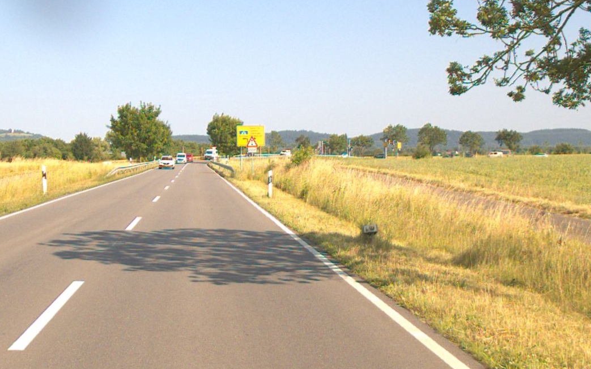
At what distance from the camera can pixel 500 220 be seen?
17.0 meters

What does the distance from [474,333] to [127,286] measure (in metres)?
4.51

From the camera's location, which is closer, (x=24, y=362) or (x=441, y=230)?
(x=24, y=362)

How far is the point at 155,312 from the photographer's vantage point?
8.98 meters

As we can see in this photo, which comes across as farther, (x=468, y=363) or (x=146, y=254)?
(x=146, y=254)

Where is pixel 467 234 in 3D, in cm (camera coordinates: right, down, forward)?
(332, 92, 1816)

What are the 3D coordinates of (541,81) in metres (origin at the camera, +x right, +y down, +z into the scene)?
(3.59, -1.45, 13.72)

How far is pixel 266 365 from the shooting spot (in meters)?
6.78

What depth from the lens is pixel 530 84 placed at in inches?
529

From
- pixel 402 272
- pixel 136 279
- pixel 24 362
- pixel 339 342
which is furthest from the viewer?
pixel 402 272

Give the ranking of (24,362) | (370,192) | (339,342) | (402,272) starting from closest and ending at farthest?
1. (24,362)
2. (339,342)
3. (402,272)
4. (370,192)

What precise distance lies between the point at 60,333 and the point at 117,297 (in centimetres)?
196

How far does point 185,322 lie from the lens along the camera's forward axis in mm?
8534

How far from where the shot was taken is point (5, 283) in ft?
35.5

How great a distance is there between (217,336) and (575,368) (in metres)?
2.94

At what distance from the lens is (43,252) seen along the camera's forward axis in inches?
570

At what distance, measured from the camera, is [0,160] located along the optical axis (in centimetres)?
6164

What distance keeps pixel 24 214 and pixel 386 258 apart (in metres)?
12.9

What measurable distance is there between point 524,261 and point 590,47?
3.52m

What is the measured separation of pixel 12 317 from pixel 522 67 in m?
8.14

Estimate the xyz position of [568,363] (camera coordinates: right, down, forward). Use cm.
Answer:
(198, 125, 692)

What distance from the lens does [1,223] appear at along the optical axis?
20.4 metres

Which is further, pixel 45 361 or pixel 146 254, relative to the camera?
pixel 146 254
